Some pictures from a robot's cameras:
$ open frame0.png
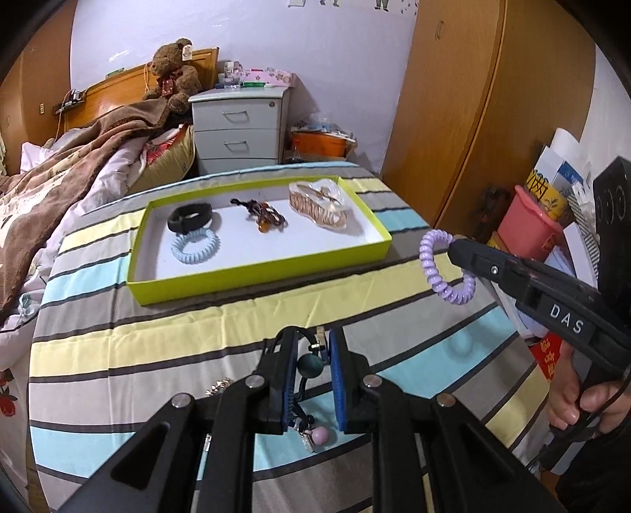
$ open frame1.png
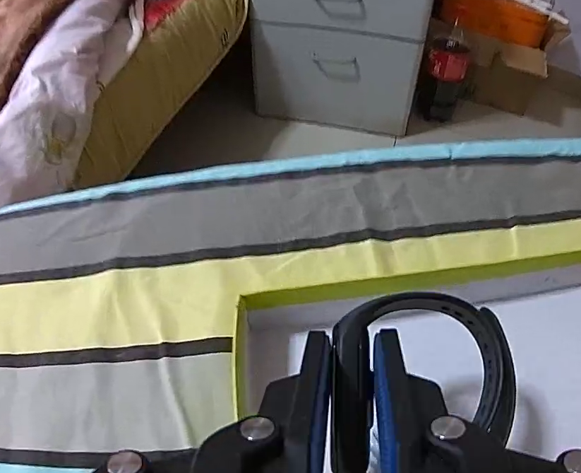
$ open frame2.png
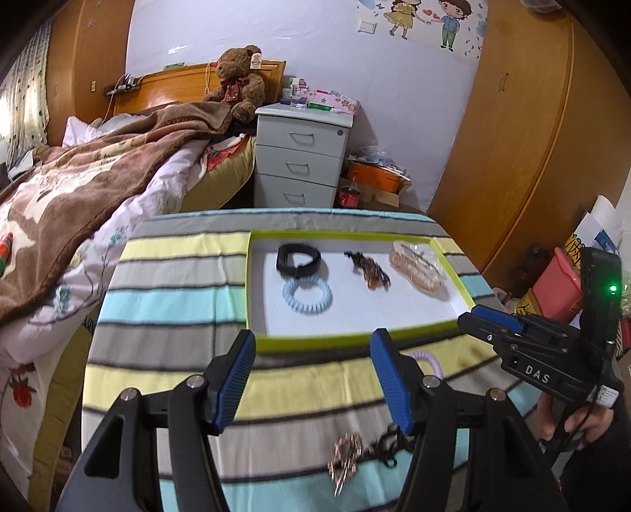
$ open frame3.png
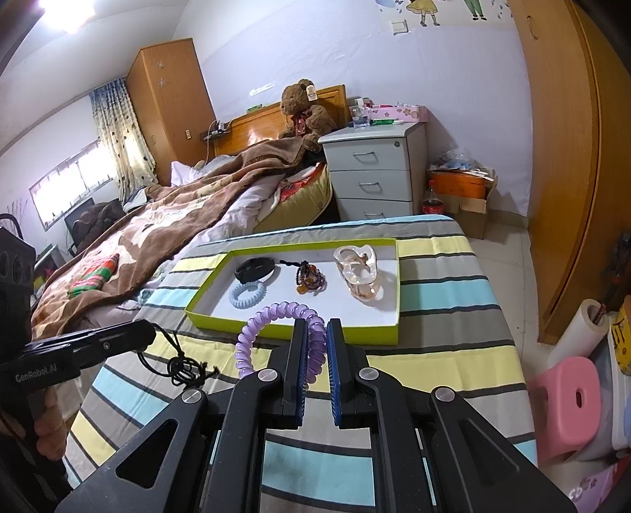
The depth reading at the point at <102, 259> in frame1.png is 22.9cm.
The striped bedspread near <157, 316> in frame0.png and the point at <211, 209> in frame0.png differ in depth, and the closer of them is the striped bedspread near <157, 316> in frame0.png.
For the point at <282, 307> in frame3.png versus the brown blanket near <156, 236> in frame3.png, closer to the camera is the point at <282, 307> in frame3.png.
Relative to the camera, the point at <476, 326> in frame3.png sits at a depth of 21.5cm.
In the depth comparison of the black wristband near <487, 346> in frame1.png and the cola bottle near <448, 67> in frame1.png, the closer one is the black wristband.
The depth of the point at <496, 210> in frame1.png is 24.4cm.
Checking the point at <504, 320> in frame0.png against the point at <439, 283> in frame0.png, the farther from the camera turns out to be the point at <504, 320> in frame0.png.
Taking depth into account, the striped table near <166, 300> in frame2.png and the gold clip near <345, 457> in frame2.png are 24.5cm apart.
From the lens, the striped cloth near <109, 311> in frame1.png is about 21.0cm away.
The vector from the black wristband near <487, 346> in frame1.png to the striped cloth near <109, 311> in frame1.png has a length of 17.8cm.
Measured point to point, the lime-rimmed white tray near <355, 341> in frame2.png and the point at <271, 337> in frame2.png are 8.5cm apart.
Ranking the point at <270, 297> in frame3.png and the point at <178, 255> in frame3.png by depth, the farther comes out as the point at <178, 255> in frame3.png.
